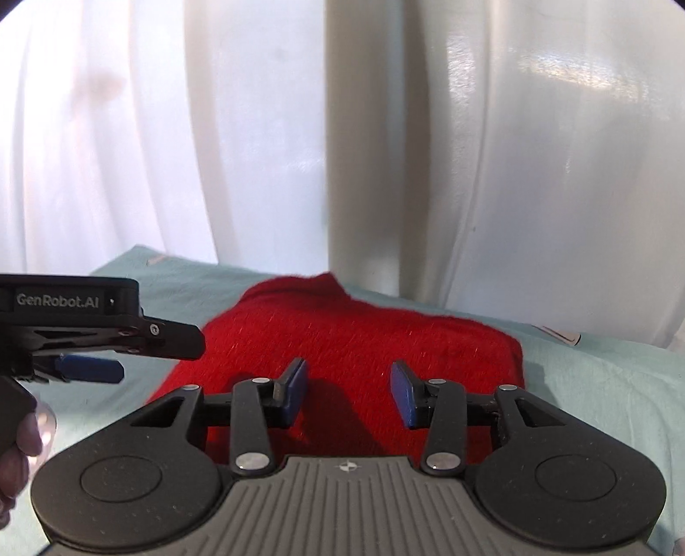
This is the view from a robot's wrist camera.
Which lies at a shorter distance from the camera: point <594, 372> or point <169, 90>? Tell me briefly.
Checking point <594, 372> against point <169, 90>, the one with less depth is point <594, 372>.

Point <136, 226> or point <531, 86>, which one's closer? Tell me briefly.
Out of point <531, 86> and point <136, 226>, closest to the camera is point <531, 86>.

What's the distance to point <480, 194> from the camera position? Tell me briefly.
Point <480, 194> appears at a camera distance of 349 mm.

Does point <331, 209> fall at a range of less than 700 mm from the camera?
Yep.

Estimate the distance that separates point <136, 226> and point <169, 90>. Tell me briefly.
Point <136, 226> and point <169, 90> are 337 mm apart.

